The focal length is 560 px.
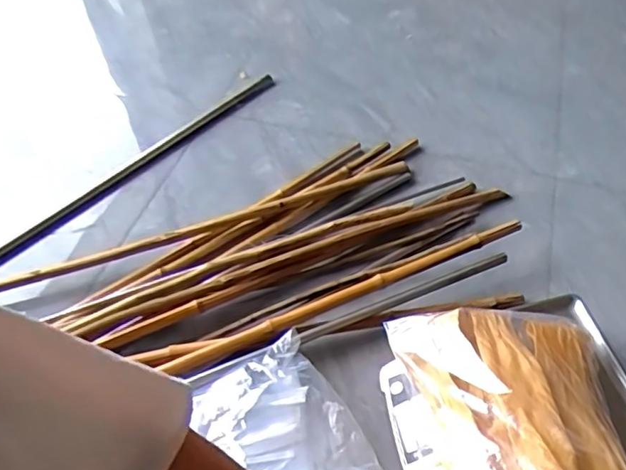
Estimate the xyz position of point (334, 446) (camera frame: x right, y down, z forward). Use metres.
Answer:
(0.033, 0.311, 0.810)

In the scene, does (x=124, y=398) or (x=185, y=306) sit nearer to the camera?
(x=124, y=398)

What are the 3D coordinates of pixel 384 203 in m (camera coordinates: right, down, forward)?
(0.141, -0.060, 1.083)

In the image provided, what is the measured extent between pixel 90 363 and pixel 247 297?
656 mm

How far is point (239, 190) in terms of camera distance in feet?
3.830

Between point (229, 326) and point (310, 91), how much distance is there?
63.0 cm

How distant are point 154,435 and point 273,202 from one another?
747mm

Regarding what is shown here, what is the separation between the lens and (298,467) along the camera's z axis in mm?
793

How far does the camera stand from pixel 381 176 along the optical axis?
1.129 meters

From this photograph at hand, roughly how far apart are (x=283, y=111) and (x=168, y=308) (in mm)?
542

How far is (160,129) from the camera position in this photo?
1.445 metres

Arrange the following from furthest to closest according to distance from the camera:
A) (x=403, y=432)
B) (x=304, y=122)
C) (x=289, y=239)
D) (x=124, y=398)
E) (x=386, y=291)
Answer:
1. (x=304, y=122)
2. (x=289, y=239)
3. (x=386, y=291)
4. (x=403, y=432)
5. (x=124, y=398)

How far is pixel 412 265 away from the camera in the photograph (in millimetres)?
926

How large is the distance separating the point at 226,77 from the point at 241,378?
82.0cm

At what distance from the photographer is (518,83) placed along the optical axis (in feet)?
4.252

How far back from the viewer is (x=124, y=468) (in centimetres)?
34.0

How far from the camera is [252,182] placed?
1180 millimetres

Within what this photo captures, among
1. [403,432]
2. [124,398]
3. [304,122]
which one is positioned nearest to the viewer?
[124,398]

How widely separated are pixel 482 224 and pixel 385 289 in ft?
0.878

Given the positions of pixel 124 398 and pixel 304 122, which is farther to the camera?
pixel 304 122

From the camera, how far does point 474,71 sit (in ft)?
4.355

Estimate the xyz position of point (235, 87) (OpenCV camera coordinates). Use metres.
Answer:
(-0.163, -0.324, 1.325)

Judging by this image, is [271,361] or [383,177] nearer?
[271,361]
